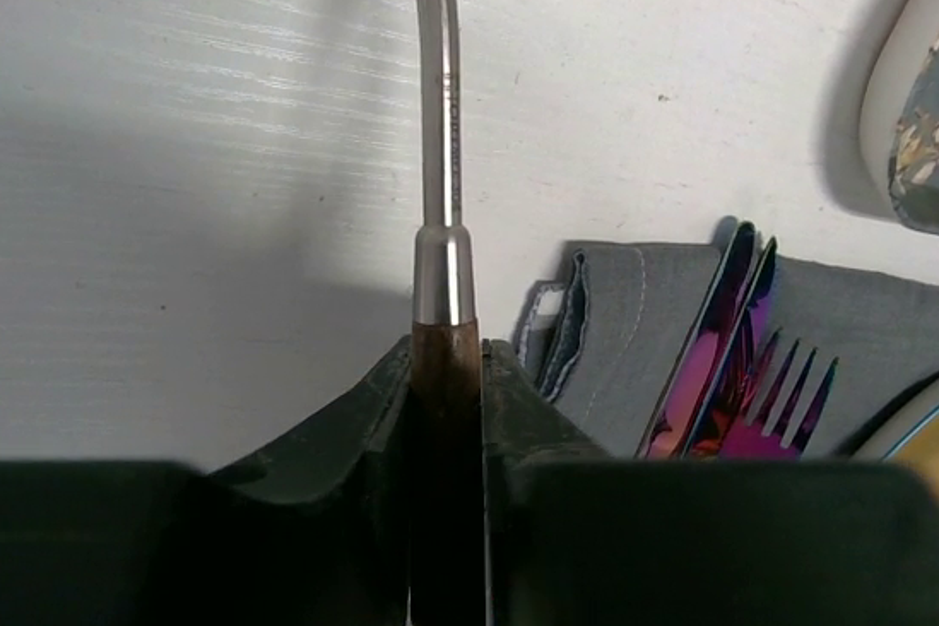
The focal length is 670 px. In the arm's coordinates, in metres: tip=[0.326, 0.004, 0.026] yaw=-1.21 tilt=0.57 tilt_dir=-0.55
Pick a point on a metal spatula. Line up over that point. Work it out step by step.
Metal spatula: at (447, 435)
Spot straight below the gripper: (430, 322)
Error right in the image ≈ -0.016 m (measured parallel to the ground, though from here the point appears right of the landing spot)
Error up in the image ≈ 0.014 m (measured parallel to the ground, though from here the point appears below the landing spot)
Image right, in the arm's axes = (cos(yaw), sin(yaw)) = (cos(-1.21), sin(-1.21)) = (0.353, -0.936)
Image up, in the arm's axes = (-sin(yaw), cos(yaw)) = (0.936, 0.353)
Move = error right × image right + error up × image up = -0.016 × (0.353, -0.936) + 0.014 × (0.936, 0.353) = (0.007, 0.020) m
Goal = tip + move = (0.326, 0.004) + (0.007, 0.020) = (0.333, 0.024) m
Distance to move = √(0.007² + 0.020²) = 0.021 m
Lined up already (within 0.02 m)? 0.021 ≥ 0.02, so no
